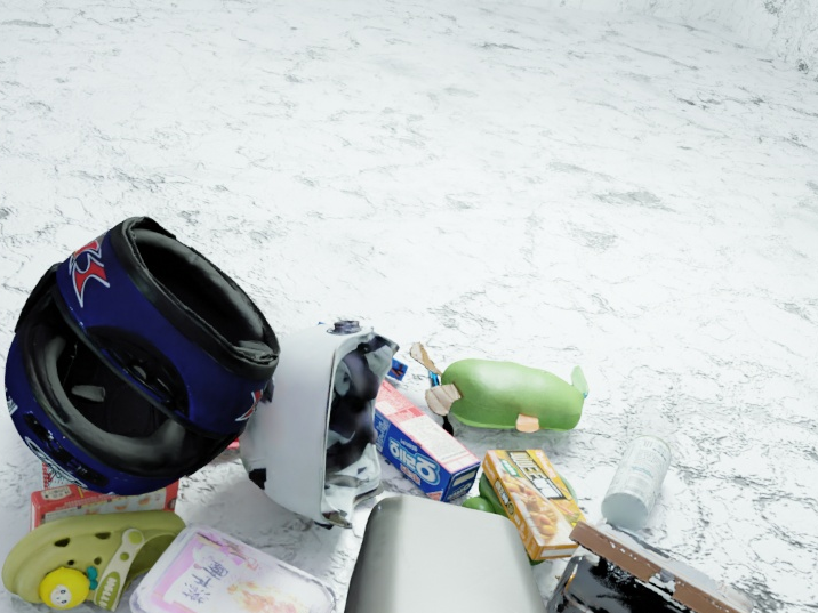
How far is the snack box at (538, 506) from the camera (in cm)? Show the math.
Opposite edges: (493, 449), (571, 556)
Physical size across the line of sight ≈ 14.8 cm
Size in pixels = √((571 − 493)² + (556 − 449)²) = 132 px
Focal length ≈ 1050 px
Depth = focal length × physical size / size in pixels = 1050 × 14.8 / 132 = 117.7 cm
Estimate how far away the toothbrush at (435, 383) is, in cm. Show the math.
Opposite edges: (433, 371), (450, 435)
Physical size across the line of sight ≈ 8.9 cm
Size in pixels = √((450 − 433)² + (435 − 371)²) = 66 px
Depth = focal length × physical size / size in pixels = 1050 × 8.9 / 66 = 141.6 cm
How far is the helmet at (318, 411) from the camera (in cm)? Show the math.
Opposite edges: (323, 324), (323, 526)
Physical size across the line of sight ≈ 22.4 cm
Size in pixels = 526 − 324 = 202 px
Depth = focal length × physical size / size in pixels = 1050 × 22.4 / 202 = 116.4 cm
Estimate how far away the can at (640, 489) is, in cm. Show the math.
Opposite edges: (658, 437), (619, 528)
Physical size across the line of sight ≈ 12.4 cm
Size in pixels = √((658 − 619)² + (528 − 437)²) = 99 px
Depth = focal length × physical size / size in pixels = 1050 × 12.4 / 99 = 131.5 cm
